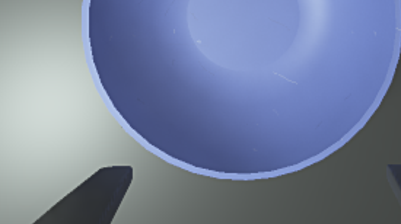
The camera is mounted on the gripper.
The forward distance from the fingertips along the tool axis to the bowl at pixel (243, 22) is 0.143 m.
